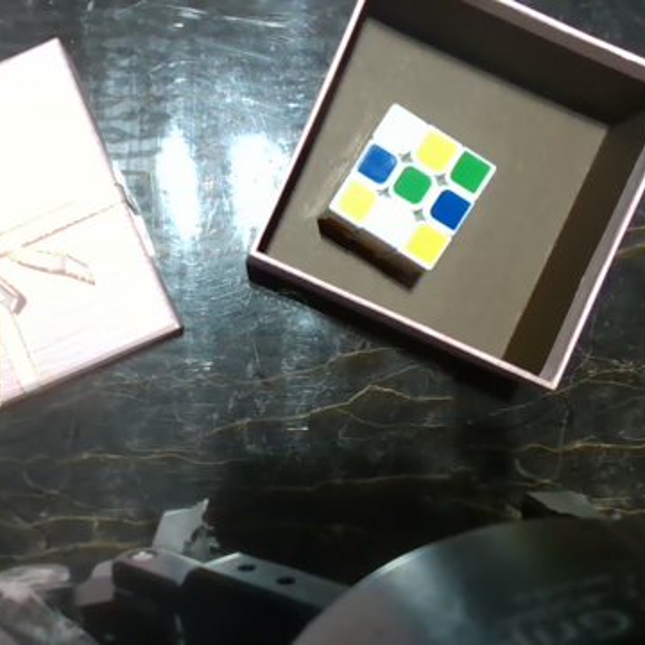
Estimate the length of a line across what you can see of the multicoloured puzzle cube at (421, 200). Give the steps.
Physical span ≈ 5.4 cm
Endpoints: (358, 161), (459, 225)
Apparent span = sqrt((459 - 358)^2 + (225 - 161)^2) = 120 px
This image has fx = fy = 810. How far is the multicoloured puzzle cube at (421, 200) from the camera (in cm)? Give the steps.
Distance = focal length * physical span / apparent span = 810 * 5.4 / 120 = 36.5 cm
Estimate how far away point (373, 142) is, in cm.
36.4
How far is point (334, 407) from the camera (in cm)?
42.4
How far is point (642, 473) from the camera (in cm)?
42.4
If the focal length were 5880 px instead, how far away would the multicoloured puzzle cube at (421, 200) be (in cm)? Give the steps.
Distance = focal length * physical span / apparent span = 5880 * 5.4 / 120 = 264.6 cm
